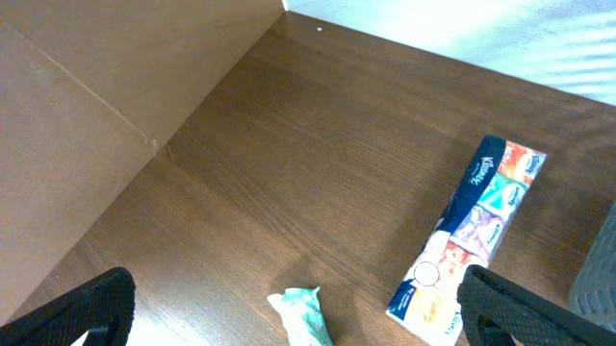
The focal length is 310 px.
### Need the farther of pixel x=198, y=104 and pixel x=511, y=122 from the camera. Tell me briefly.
Looking at pixel x=198, y=104 and pixel x=511, y=122, the one further back is pixel x=198, y=104.

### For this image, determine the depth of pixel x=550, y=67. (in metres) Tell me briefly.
Pixel x=550, y=67 lies at roughly 0.456 m from the camera.

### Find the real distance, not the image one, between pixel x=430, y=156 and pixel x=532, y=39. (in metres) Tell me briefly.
A straight line from pixel x=430, y=156 to pixel x=532, y=39 would be 0.214 m long.

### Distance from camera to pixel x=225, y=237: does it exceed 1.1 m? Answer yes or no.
no

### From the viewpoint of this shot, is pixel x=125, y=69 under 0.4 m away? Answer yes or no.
no

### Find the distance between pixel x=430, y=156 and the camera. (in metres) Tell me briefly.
Relative to the camera, pixel x=430, y=156 sits at a depth of 0.475 m.

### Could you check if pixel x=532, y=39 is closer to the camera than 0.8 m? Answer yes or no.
yes

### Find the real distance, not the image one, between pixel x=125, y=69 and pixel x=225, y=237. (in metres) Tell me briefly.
Going straight from pixel x=125, y=69 to pixel x=225, y=237 covers 0.308 m.

